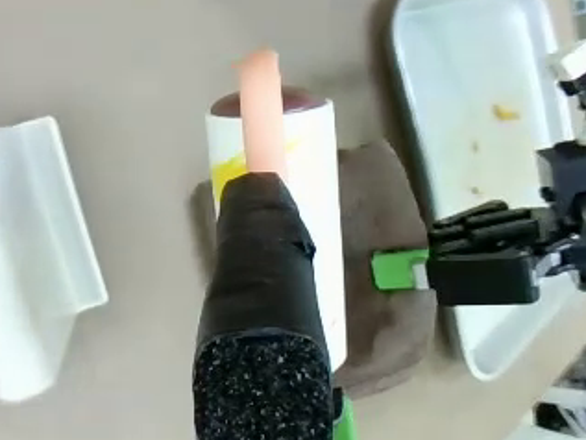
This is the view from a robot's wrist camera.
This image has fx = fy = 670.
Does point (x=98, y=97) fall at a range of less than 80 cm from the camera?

yes

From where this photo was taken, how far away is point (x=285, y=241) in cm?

12.6 cm

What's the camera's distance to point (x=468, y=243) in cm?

37.6 cm

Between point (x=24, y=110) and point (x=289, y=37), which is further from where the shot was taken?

point (x=289, y=37)

